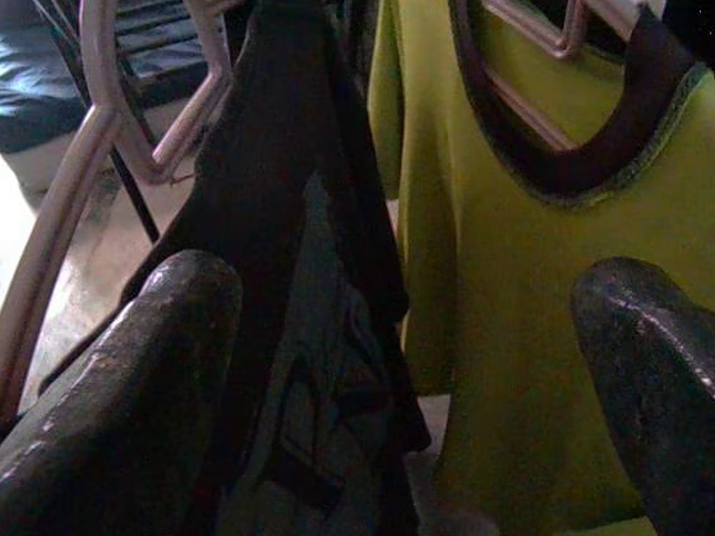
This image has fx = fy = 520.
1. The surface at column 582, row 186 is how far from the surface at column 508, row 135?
Roughly 6.1 centimeters in a straight line.
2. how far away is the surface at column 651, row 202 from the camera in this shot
The surface at column 651, row 202 sits about 19.3 centimeters away.
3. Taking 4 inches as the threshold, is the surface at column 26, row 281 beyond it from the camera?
Yes.
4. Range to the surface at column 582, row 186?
22.5 centimeters.
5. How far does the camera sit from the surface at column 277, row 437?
The depth is 23.5 centimeters.
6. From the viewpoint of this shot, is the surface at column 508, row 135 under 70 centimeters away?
Yes.
